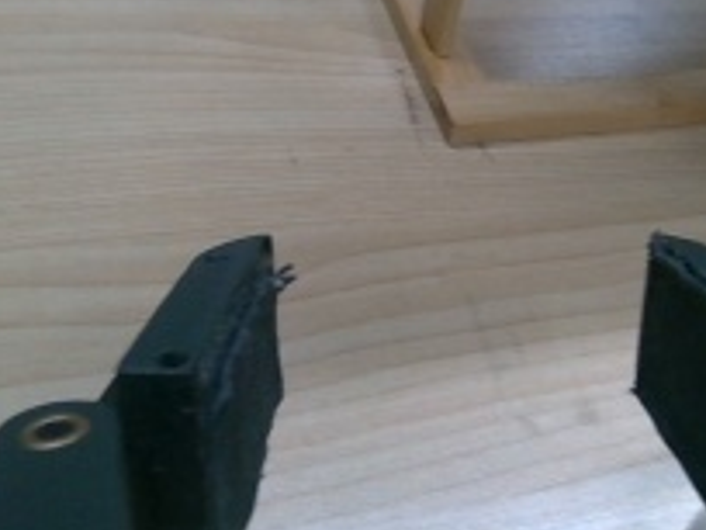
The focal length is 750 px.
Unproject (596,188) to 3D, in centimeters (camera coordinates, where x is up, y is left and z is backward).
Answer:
(2.5, -8.0, -24.2)

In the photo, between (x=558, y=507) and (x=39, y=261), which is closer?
(x=558, y=507)

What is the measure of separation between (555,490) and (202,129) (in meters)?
0.149

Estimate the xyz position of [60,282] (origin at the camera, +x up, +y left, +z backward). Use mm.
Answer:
(-4, 76, -199)

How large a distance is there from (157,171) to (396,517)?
0.123 m

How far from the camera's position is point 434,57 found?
0.262 m

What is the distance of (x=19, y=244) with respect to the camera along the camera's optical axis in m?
0.206

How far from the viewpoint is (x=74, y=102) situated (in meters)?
0.242

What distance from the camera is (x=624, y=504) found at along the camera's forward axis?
6.92 inches

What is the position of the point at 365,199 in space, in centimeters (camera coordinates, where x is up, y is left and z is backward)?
(2.0, -0.4, -22.8)

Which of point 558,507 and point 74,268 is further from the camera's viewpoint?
point 74,268

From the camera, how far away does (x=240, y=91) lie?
25.3cm

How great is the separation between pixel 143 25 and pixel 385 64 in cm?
8.8

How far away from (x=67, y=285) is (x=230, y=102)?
0.085 m

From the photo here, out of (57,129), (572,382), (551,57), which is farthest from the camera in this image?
(551,57)

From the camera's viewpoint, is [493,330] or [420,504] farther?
[493,330]

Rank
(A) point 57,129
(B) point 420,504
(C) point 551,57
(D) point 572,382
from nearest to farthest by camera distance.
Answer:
(B) point 420,504
(D) point 572,382
(A) point 57,129
(C) point 551,57

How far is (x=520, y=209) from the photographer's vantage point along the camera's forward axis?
0.232 meters

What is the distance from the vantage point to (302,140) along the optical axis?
241 millimetres

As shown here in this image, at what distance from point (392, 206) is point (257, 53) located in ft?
0.272

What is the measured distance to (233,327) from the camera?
0.081 metres

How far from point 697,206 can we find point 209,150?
0.158 m

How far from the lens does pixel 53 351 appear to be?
187 mm
